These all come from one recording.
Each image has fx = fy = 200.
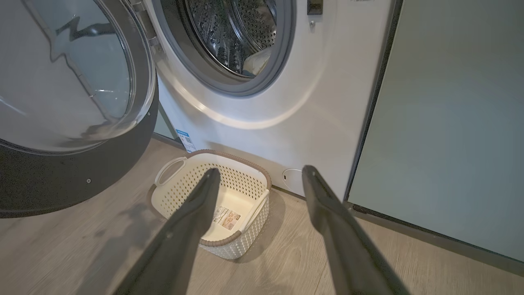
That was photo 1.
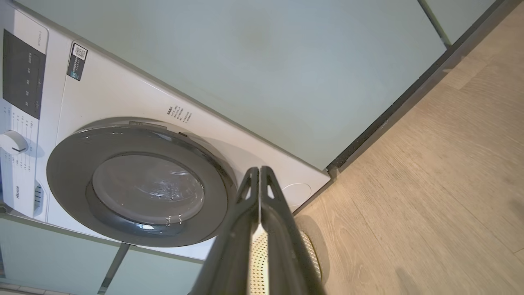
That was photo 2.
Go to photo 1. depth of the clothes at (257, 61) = 571 mm
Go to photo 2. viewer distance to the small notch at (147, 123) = 436 mm
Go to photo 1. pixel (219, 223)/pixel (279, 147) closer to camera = Pixel (279, 147)
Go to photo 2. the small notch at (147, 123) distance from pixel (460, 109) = 716 mm
